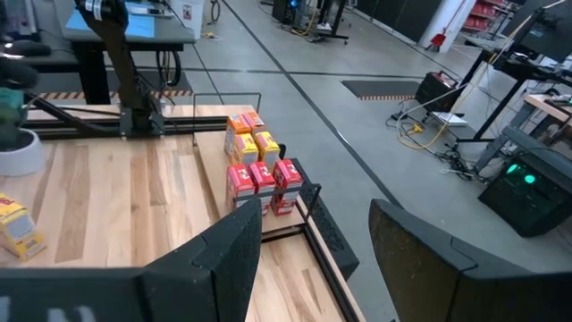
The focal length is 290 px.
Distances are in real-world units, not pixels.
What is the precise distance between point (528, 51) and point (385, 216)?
130.31 inches

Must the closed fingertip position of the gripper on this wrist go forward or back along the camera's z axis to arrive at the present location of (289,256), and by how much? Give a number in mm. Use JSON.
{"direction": "forward", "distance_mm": 592}

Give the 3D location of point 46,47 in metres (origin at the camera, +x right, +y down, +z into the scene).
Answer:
(-0.843, -0.397, 0.991)

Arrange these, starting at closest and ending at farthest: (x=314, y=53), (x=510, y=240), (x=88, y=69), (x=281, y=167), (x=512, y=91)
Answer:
(x=281, y=167) < (x=88, y=69) < (x=510, y=240) < (x=512, y=91) < (x=314, y=53)

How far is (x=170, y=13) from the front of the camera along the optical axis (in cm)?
137.6

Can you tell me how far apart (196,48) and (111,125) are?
3.148 meters

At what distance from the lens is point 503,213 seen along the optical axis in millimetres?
2345

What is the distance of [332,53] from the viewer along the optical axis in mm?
4710

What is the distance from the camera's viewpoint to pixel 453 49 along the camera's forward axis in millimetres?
6357

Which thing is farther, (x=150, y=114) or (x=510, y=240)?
(x=510, y=240)

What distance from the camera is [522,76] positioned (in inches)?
97.23

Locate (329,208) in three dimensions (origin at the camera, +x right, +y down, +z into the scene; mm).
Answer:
(279, 324, 2039)

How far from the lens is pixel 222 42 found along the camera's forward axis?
4.054 m

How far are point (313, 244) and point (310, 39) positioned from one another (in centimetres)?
482.9

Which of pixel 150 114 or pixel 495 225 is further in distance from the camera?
pixel 495 225

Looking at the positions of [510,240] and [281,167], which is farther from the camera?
[510,240]

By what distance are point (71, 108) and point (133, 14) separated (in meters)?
0.610

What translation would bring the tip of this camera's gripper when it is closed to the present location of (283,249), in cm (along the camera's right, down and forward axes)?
(-2.5, 19.4, 60.4)

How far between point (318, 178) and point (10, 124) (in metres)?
1.846

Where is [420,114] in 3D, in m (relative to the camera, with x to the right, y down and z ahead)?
(1.615, -0.589, 3.560)

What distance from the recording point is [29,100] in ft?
2.299

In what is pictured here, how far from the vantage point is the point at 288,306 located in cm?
60.7

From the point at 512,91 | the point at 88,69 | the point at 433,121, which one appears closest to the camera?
the point at 88,69

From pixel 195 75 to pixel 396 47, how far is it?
442.5 centimetres

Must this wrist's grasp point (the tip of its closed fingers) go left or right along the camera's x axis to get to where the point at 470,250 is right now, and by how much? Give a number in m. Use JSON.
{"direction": "right", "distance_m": 0.031}

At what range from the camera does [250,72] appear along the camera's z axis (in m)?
3.485

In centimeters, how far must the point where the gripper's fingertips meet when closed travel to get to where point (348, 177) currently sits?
229.2
